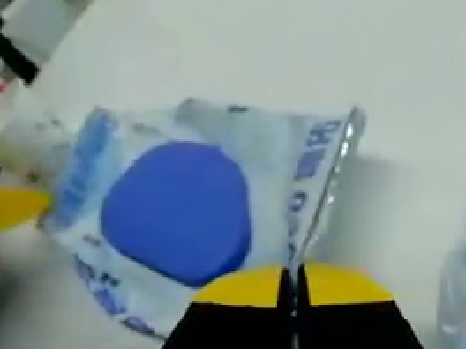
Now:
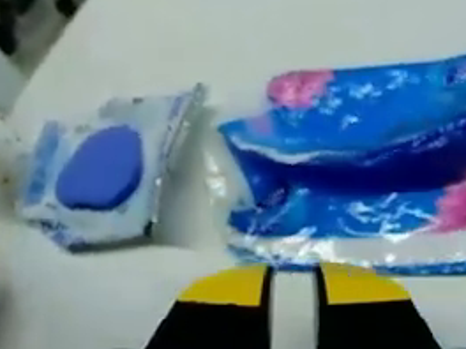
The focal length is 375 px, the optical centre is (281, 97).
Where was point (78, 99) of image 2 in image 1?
[138, 65]
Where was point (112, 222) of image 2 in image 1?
hidden
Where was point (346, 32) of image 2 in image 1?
out of view
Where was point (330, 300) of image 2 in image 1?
on the gripper
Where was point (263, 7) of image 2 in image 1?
out of view
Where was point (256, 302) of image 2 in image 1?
on the gripper
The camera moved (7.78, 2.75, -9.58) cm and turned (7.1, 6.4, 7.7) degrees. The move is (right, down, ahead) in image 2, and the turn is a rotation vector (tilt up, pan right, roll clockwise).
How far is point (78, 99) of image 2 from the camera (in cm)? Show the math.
Same point in image 1: (138, 65)
Lens distortion: too large to triangulate
Depth ~ 40.2 cm
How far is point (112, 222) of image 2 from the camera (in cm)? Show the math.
Same point in image 1: hidden, so can't triangulate
Depth ~ 22.0 cm
